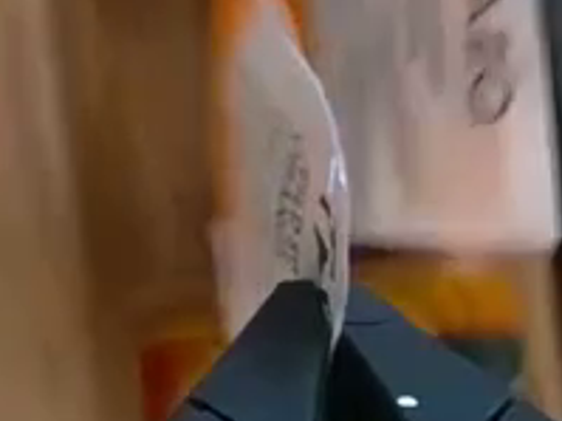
Question: I want to know how far the spot at pixel (176, 224) is from the camera. Answer in centimeters.
Answer: 23.5 cm.

Question: What distance separates the spot at pixel (88, 182) from the camera, in centimeters?
Answer: 22.9 cm.

Question: How far would I have to move to get from the spot at pixel (52, 295) to the spot at pixel (176, 224) in a straight line, in centimeters?
Answer: 3.5 cm.

Question: Not the pixel distance, the real one: how far is the spot at pixel (182, 173) from the spot at pixel (498, 137), in centimeters?
Answer: 8.9 cm.

Question: From this vantage point, how far off is the spot at pixel (52, 295), in centimeters?
Answer: 22.7 cm.

Question: how far away is the spot at pixel (196, 29) from the spot at pixel (300, 340)
Answer in centimeters.
Answer: 16.0 cm.

